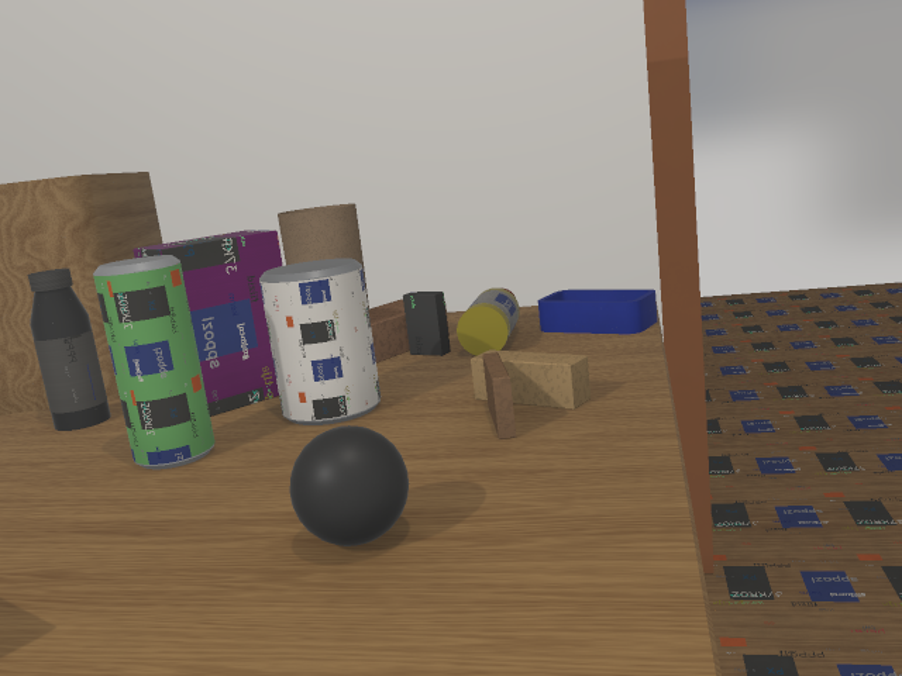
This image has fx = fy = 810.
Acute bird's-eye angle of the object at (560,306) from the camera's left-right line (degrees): 33
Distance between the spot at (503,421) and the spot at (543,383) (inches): 2.5
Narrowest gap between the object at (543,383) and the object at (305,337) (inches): 2.8
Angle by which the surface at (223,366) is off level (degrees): 90
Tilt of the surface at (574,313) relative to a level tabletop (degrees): 90
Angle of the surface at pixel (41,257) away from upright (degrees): 0
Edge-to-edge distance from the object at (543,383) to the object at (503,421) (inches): 0.3
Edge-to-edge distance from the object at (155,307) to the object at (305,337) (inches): 2.1
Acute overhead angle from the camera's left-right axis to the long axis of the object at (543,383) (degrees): 36
